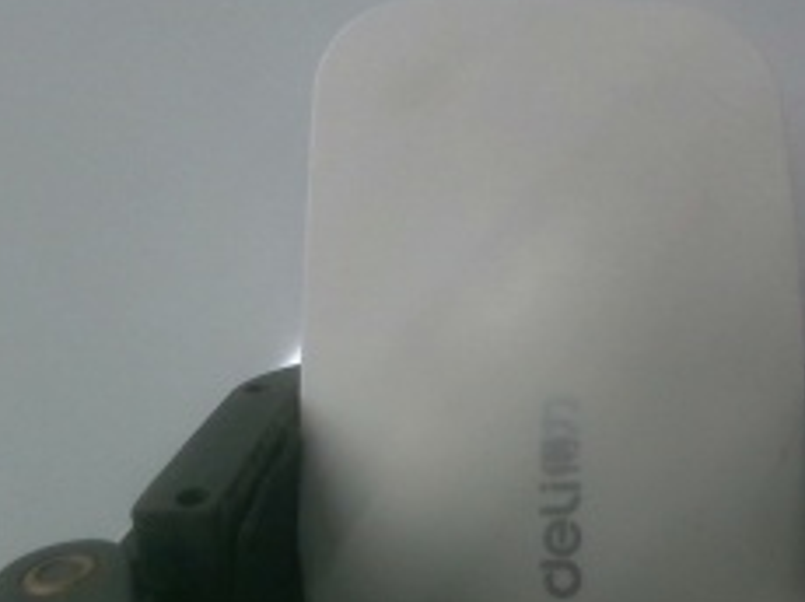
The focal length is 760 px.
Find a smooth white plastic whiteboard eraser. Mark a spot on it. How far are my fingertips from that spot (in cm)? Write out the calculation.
Where the fingertips would meet: pixel (541, 421), depth ≈ 11.4 cm
Smooth white plastic whiteboard eraser: pixel (554, 516), depth ≈ 8.6 cm
Forward = object depth - fingertip depth = 8.6 - 11.4 = -2.8 cm
Right of the fingertips ≈ -0.1 cm
Down from the fingertips ≈ 0.9 cm
Total distance = √(forward² + right² + down²) = √((-2.8)² + (-0.1)² + 0.9²) = 2.9 cm
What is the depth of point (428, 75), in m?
0.094
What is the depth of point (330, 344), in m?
0.090
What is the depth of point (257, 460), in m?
0.077
